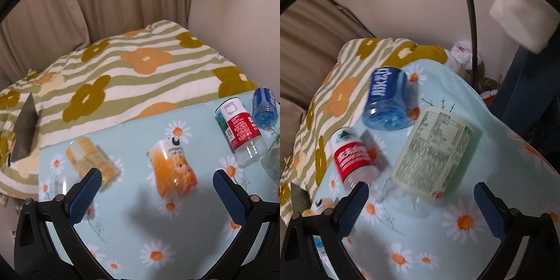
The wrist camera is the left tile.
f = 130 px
Edge to edge, the orange cup near [172, 170] spans 2.0 inches.
As for the orange cup near [172, 170] and the striped flower quilt near [115, 75], the farther away is the striped flower quilt.
The depth at the daisy-print tablecloth near [137, 236] is 6.8 inches.
